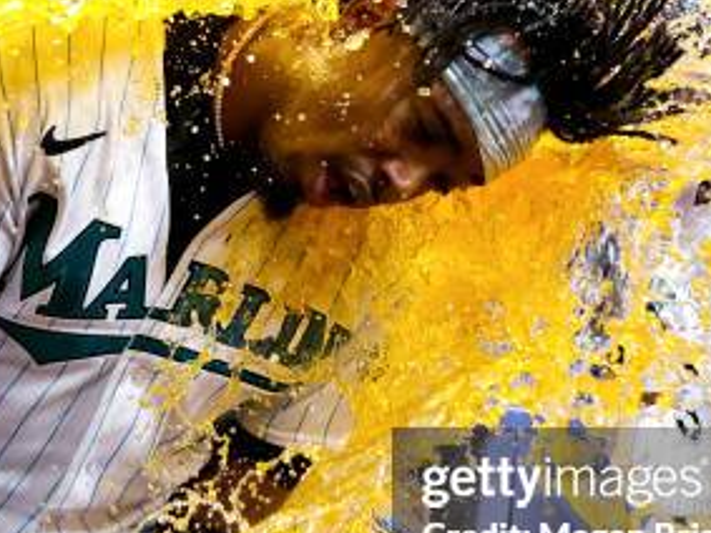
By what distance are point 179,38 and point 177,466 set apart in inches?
25.5

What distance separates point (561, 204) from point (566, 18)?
1.10ft

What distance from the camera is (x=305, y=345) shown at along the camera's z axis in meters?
2.02

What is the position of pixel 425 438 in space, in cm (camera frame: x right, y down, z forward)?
(11, 28, 229)

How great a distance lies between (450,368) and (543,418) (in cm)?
65

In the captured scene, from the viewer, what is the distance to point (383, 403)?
2.13m

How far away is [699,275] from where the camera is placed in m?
2.60

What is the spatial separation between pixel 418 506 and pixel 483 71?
1114 millimetres

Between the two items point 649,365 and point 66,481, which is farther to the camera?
point 649,365

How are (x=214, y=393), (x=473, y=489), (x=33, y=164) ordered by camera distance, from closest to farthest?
(x=33, y=164) < (x=214, y=393) < (x=473, y=489)

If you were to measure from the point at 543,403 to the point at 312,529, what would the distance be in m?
0.44

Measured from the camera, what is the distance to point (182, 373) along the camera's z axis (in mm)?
1916

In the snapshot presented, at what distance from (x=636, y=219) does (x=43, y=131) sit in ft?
3.00

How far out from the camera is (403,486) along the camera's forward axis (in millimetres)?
2369

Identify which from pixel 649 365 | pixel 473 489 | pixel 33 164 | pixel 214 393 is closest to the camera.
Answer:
pixel 33 164

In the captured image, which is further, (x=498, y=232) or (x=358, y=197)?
(x=498, y=232)

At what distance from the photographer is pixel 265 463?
2.15 m

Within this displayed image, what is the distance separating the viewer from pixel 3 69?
1.66 metres

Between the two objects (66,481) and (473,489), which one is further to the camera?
(473,489)

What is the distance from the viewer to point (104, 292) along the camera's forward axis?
1776 mm

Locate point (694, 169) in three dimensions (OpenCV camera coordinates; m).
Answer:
(0.49, -0.14, 2.12)

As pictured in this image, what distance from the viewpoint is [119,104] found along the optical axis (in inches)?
67.1

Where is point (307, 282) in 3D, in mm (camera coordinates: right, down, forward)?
(-66, 23, 1952)
